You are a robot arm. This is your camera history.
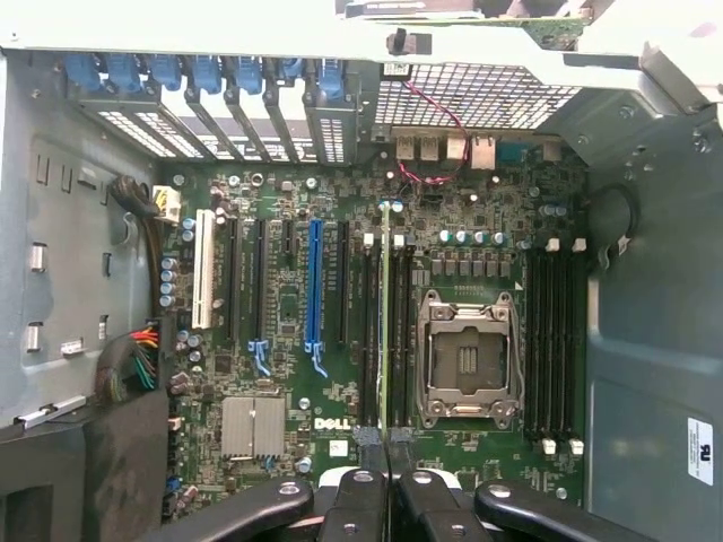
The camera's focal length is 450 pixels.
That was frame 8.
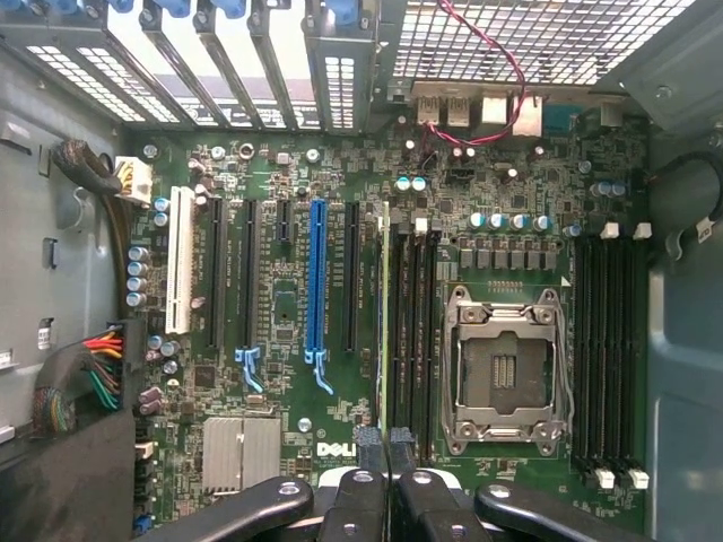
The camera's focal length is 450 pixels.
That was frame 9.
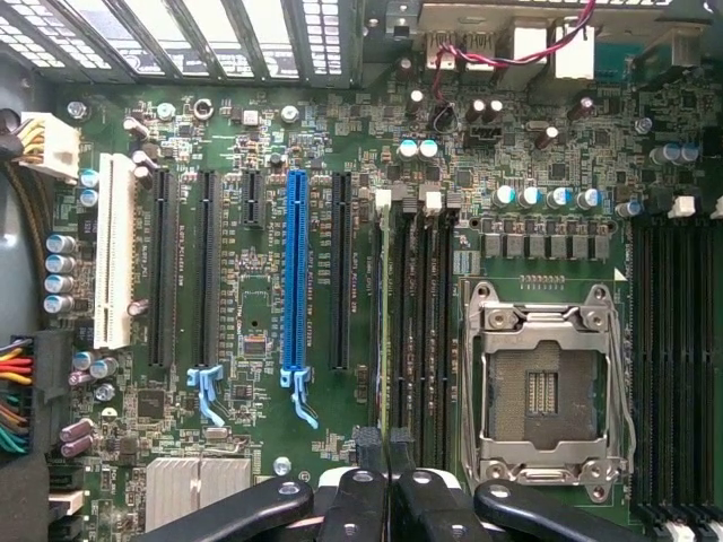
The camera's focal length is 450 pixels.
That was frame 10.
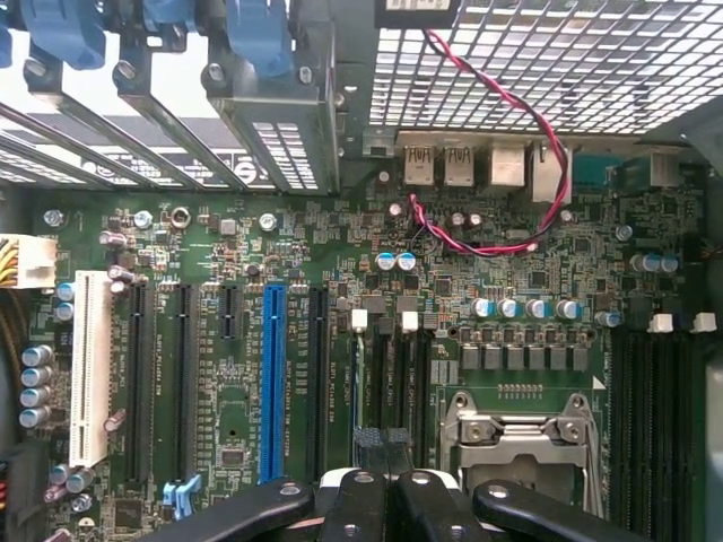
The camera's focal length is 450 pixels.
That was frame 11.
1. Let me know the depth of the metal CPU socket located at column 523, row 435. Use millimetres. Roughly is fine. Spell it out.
Two hundred six millimetres
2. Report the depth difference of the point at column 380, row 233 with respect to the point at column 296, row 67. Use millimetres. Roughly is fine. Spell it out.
One hundred eleven millimetres
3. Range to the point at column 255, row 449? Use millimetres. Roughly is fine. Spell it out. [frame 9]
Two hundred sixty-five millimetres
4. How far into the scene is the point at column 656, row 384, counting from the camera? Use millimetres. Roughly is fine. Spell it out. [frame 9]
Two hundred seventy-two millimetres
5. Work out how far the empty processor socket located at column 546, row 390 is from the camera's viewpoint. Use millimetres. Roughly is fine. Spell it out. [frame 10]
Two hundred nine millimetres
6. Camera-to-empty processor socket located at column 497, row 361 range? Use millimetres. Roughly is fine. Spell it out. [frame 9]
Two hundred seventy-four millimetres
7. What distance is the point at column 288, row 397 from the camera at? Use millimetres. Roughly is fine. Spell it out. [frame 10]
Two hundred nine millimetres
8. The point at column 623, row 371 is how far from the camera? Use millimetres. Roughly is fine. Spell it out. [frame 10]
Two hundred twelve millimetres
